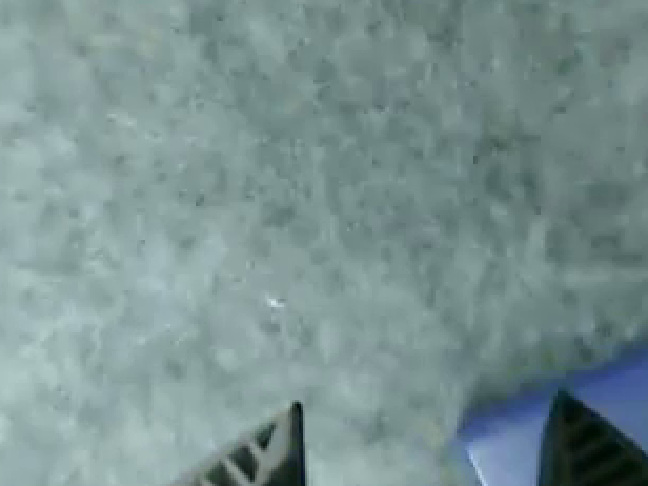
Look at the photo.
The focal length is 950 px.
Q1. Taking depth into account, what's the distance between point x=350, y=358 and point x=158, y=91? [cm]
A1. In the real scene, point x=350, y=358 and point x=158, y=91 are separated by 5.2 cm, point to point.

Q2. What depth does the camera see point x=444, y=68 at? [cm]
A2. From the viewpoint of this photo, point x=444, y=68 is 14.6 cm away.

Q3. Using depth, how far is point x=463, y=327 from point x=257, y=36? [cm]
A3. Taking depth into account, point x=463, y=327 and point x=257, y=36 are 5.5 cm apart.

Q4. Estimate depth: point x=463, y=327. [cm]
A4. From the viewpoint of this photo, point x=463, y=327 is 14.9 cm away.

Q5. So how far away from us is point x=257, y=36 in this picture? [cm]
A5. The distance between the camera and point x=257, y=36 comes out to 15.1 cm.

